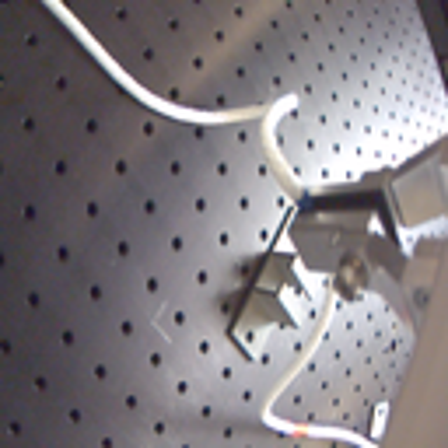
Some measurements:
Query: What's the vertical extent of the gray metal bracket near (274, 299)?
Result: 29 millimetres.
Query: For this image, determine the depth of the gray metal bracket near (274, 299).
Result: 241 millimetres.
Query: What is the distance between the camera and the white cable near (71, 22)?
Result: 178 millimetres.
